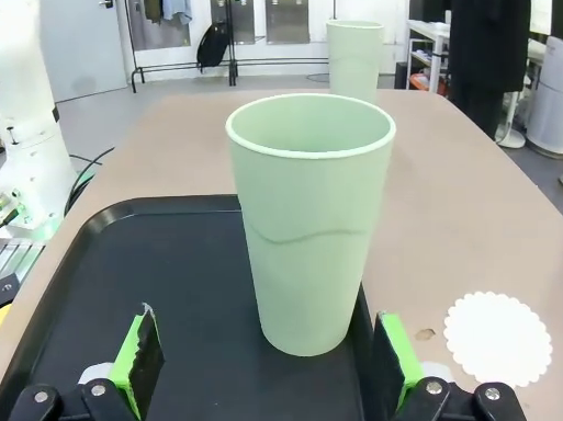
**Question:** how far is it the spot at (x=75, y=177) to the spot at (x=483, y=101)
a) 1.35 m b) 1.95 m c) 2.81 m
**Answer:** b

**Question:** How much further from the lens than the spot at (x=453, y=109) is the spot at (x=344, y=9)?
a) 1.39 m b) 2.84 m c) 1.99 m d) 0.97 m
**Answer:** b

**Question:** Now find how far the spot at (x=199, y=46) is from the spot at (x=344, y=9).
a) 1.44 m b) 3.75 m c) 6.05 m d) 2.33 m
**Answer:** a

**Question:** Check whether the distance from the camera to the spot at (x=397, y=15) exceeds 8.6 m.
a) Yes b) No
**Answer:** b

